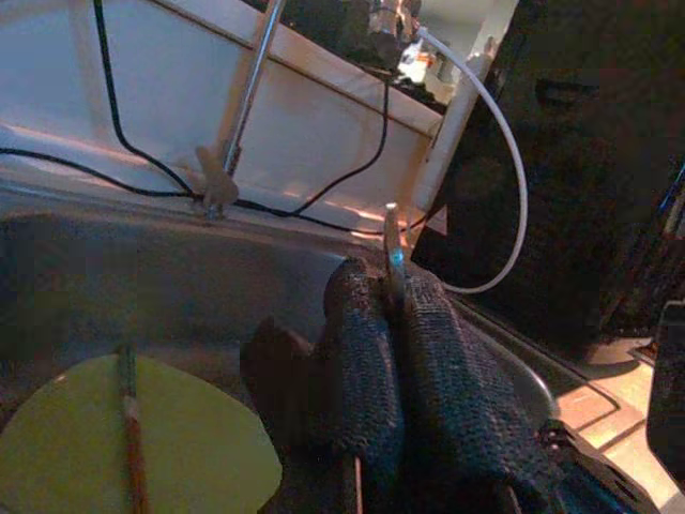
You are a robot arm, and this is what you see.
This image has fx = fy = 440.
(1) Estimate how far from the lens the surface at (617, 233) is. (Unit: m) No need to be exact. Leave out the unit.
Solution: 0.46
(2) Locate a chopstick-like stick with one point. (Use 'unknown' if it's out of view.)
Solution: (128, 423)
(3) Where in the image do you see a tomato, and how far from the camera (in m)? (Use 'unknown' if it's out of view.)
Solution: unknown
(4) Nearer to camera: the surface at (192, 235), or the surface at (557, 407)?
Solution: surface at (557, 407)
